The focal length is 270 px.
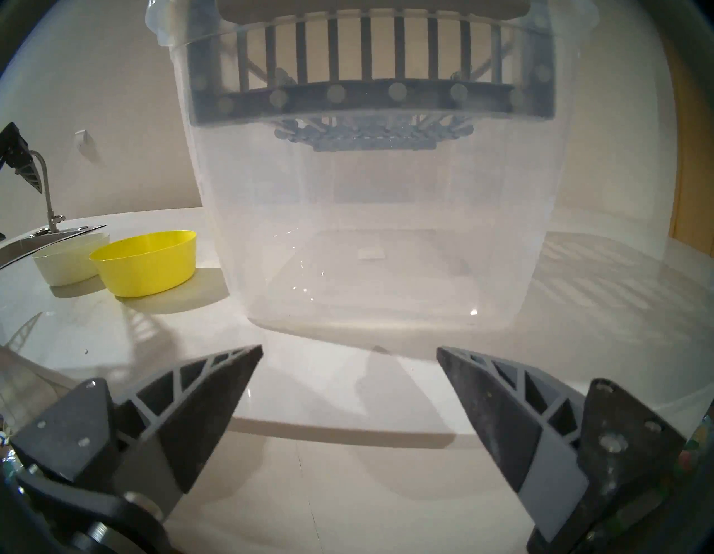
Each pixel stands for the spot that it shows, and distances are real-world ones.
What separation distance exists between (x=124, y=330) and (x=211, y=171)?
155 millimetres

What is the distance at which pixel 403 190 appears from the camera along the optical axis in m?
0.160

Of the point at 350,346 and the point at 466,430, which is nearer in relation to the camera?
the point at 466,430

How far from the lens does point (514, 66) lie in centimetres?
12.3

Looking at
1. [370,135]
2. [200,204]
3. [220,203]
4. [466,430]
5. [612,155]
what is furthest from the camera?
[200,204]

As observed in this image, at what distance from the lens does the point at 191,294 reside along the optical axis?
26.5cm

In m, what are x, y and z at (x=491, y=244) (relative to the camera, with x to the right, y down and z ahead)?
(0.090, -0.019, 0.171)

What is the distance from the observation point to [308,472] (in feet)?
0.356

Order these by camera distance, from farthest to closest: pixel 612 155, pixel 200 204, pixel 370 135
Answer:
pixel 200 204
pixel 612 155
pixel 370 135

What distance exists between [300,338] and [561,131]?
0.213 metres

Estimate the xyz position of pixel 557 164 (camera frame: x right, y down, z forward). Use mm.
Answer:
(121, -65, 143)

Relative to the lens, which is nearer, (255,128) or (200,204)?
(255,128)

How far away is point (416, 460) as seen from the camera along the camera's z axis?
0.373ft

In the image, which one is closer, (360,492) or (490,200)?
(360,492)

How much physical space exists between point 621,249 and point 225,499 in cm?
62.4

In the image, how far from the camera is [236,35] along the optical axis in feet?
0.405

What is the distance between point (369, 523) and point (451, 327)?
0.145 m

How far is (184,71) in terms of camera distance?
0.438 feet

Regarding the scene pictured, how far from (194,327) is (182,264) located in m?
0.102

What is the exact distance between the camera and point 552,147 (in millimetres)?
140

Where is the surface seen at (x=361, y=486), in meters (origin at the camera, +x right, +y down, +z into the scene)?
(0.004, 0.088, 0.103)

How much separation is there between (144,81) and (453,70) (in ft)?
4.855

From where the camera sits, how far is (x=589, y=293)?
0.825ft
